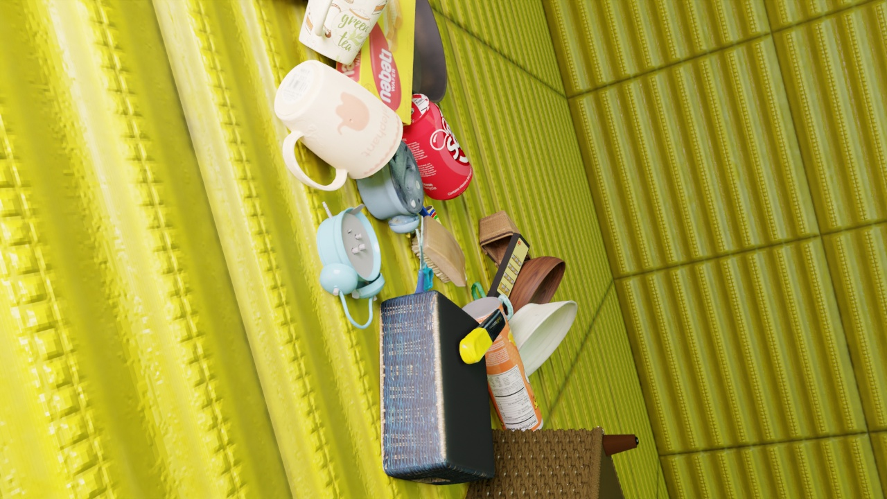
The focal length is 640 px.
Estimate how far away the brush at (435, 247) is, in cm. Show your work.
Edges: (422, 217), (465, 286)
Physical size across the view ~ 10.8 cm
Size in pixels = sqrt((465 - 422)**2 + (286 - 217)**2) = 81 px
Depth = focal length * physical size / size in pixels = 640 * 10.8 / 81 = 85.3 cm
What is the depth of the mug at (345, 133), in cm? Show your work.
Edges: (278, 86), (384, 166)
Physical size across the view ~ 12.8 cm
Size in pixels = sqrt((384 - 278)**2 + (166 - 86)**2) = 133 px
Depth = focal length * physical size / size in pixels = 640 * 12.8 / 133 = 61.6 cm
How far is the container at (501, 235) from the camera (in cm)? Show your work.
Edges: (479, 220), (504, 253)
Physical size across the view ~ 7.4 cm
Size in pixels = sqrt((504 - 479)**2 + (253 - 220)**2) = 41 px
Depth = focal length * physical size / size in pixels = 640 * 7.4 / 41 = 115.5 cm
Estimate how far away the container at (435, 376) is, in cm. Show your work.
Edges: (430, 290), (441, 484)
Physical size across the view ~ 21.5 cm
Size in pixels = sqrt((441 - 430)**2 + (484 - 290)**2) = 194 px
Depth = focal length * physical size / size in pixels = 640 * 21.5 / 194 = 70.9 cm
